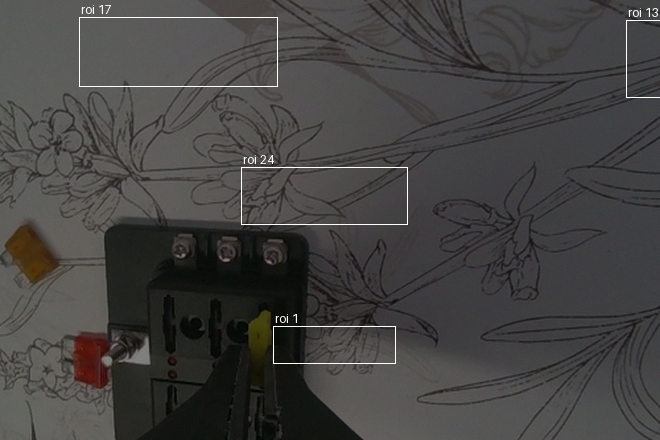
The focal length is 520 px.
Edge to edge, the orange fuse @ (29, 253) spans 0.020 m.
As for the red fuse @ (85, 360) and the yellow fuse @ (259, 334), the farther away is the red fuse.
